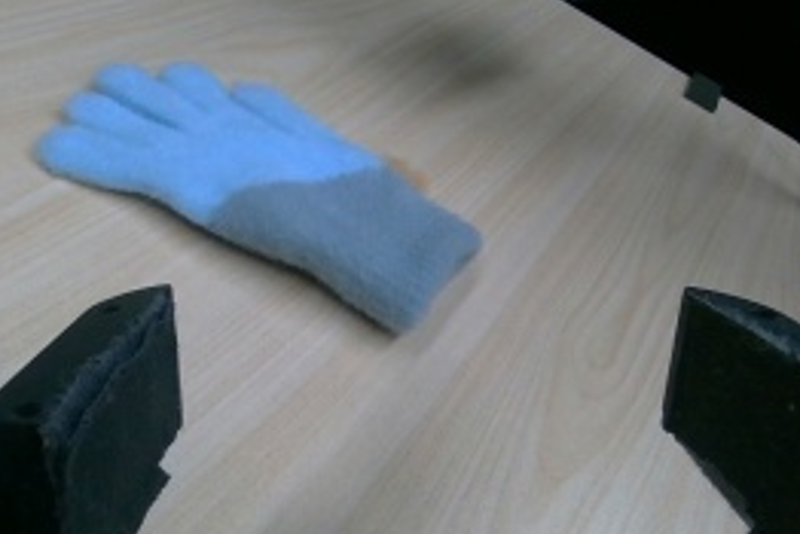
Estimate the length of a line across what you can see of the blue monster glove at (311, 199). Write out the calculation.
True size ≈ 13.1 cm
Endpoints: (84, 93), (457, 268)
Size in pixels = √((457 - 84)² + (268 - 93)²) = 412 px
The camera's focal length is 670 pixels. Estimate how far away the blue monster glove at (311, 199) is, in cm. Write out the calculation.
Distance = focal length × true size / size in pixels = 670 × 13.1 / 412 = 21.3 cm
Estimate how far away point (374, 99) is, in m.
0.281
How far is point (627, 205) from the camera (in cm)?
29.1
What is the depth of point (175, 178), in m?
0.193
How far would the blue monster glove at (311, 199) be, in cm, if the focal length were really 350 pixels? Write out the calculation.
Distance = focal length × true size / size in pixels = 350 × 13.1 / 412 = 11.1 cm
